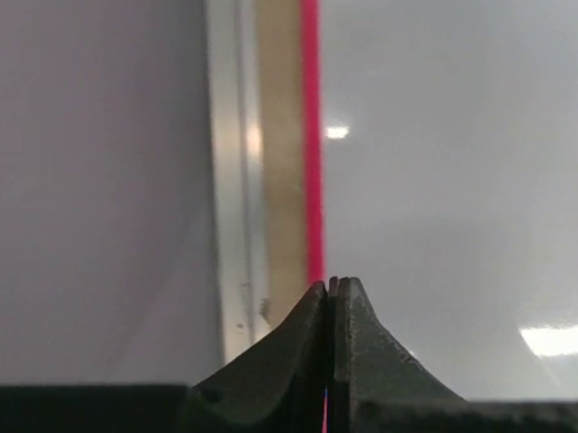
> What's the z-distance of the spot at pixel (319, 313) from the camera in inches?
4.7
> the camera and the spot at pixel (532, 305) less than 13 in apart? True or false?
true
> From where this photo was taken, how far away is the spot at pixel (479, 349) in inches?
7.5
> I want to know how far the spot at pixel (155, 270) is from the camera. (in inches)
8.1
